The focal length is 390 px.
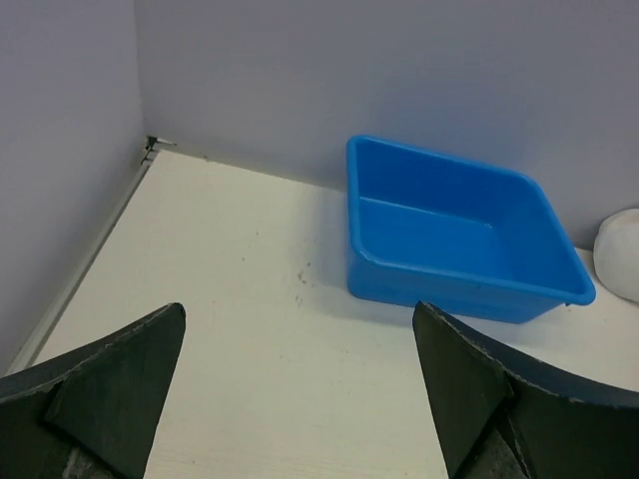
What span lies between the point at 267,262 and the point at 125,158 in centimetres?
32.6

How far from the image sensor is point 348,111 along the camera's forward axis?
0.701 m

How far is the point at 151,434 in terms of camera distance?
117 mm

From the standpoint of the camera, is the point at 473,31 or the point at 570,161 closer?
the point at 473,31

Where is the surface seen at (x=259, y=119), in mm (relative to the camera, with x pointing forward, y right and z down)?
(721, -124, -229)

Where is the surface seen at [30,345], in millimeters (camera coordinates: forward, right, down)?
(459, -352, 123)

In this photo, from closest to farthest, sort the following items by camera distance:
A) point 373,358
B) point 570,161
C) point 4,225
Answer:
point 4,225
point 373,358
point 570,161

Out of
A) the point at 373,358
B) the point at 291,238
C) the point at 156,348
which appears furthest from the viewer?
the point at 291,238

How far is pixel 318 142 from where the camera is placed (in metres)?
0.749

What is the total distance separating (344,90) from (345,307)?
37.2cm

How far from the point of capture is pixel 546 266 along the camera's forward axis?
0.673 meters

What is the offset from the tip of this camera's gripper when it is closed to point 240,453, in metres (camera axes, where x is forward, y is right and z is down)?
(0.288, -0.089, 0.214)

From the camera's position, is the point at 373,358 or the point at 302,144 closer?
the point at 373,358

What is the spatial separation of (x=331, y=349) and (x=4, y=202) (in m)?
0.425

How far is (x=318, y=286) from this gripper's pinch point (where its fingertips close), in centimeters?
47.1

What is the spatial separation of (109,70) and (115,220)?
221mm

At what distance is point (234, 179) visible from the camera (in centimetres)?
73.5

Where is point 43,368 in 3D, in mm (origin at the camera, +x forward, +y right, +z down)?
(85, -63, 28)

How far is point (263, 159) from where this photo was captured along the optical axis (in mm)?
782

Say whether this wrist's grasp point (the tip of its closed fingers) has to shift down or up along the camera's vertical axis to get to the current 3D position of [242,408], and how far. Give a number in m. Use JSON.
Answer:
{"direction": "down", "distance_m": 0.176}

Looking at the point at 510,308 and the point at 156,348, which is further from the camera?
the point at 510,308

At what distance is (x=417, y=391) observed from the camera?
54.0 centimetres

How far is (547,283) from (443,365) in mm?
642

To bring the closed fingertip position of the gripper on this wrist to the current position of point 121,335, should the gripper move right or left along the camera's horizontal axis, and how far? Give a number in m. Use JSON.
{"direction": "left", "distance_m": 0.049}

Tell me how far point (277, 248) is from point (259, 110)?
0.863ft

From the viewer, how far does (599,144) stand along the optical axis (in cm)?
71.7

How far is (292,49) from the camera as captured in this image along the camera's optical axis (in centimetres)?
62.8
